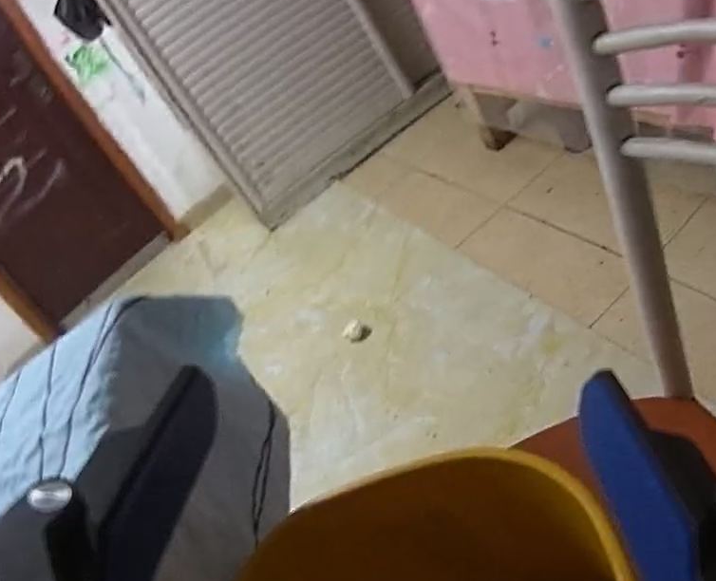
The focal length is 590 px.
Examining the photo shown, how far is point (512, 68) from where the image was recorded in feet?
4.37

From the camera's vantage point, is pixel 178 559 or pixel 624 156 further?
pixel 624 156

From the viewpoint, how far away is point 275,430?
1.458ft

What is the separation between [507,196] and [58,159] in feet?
6.37

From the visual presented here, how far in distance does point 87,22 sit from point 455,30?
120.9 centimetres

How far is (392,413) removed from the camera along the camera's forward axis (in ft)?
4.03

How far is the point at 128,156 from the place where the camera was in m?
2.42

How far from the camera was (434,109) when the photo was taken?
2.19 meters

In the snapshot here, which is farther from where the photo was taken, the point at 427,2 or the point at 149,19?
the point at 149,19

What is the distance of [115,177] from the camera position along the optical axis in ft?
8.05

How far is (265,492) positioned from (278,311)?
1382mm

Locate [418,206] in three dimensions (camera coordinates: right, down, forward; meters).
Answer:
(0.183, -0.256, 1.763)

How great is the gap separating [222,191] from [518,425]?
1996mm

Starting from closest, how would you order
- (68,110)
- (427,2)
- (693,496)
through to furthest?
(693,496)
(427,2)
(68,110)

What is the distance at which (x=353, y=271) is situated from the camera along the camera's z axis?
1698 mm

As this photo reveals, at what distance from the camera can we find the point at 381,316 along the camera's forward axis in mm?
1481

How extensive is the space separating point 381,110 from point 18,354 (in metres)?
2.07

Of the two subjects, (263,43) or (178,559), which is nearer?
(178,559)

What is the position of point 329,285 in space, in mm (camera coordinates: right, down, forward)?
(-82, -15, 1710)

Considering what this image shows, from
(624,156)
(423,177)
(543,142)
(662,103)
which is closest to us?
(662,103)

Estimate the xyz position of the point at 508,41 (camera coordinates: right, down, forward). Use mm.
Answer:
(360, -599, 1286)

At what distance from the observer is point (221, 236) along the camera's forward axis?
2.40 metres

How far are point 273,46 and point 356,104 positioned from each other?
39.9 centimetres
